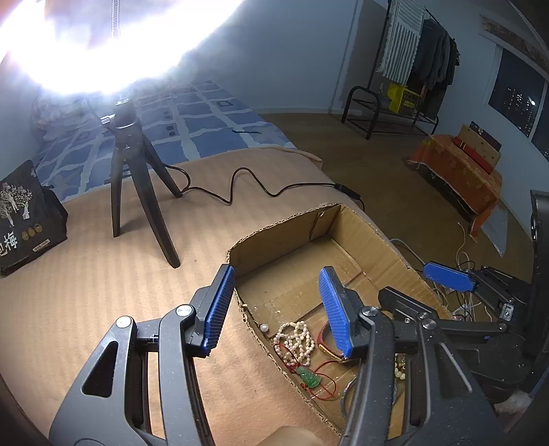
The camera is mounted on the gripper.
**Question:** From where this photo was taken, how far away is the box located at (364,226)? Tell me briefly.
**Answer:** It's about 24.3cm away.

**Question:** Depth check: which is nearer the camera, the black tripod located at (137,178) or the spot at (279,59)? Tell me briefly.
**Answer:** The black tripod located at (137,178) is in front.

**Question:** By what amount is the spot at (248,163) deeper than the spot at (353,231)? Tell me briefly.
**Answer:** 15.2cm more distance.

**Question:** Please estimate how far the spot at (307,68) lies from the box located at (364,226). Tell me briefly.
**Answer:** Around 166.9cm, point to point.

**Question:** 51cm — is the spot at (331,252) closer than that to the camera? (Y/N)
**Answer:** Y.

**Question:** Tell me the distance between the black tripod located at (137,178) and the spot at (248,163). Tell me briefly.
**Answer:** It's about 25.0cm.

**Question:** distance camera the spot at (394,64)
Tell me briefly.
**Answer:** It's about 116.2cm away.

